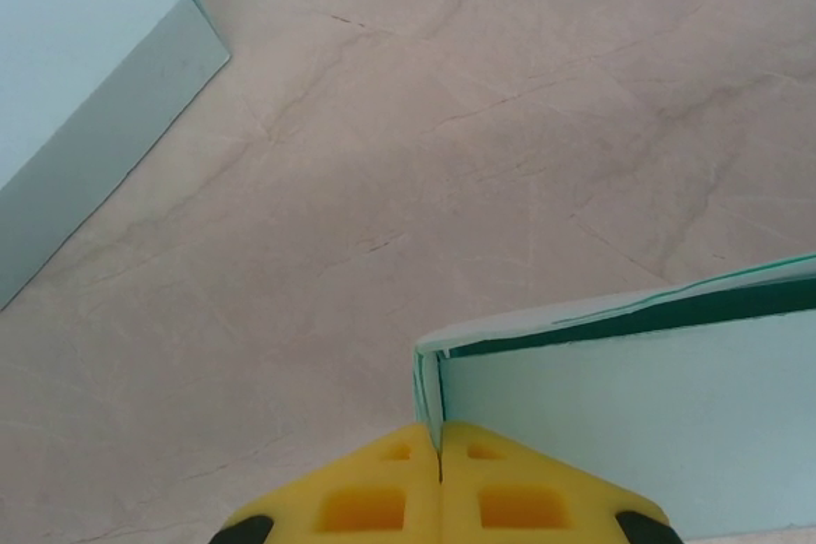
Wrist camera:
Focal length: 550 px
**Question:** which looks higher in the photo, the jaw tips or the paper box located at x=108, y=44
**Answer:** The paper box located at x=108, y=44.

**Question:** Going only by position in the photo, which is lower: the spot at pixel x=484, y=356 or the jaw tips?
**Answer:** The jaw tips.

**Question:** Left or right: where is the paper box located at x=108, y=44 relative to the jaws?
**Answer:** Left!

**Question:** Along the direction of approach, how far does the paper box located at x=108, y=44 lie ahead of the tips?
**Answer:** 0.16 m.

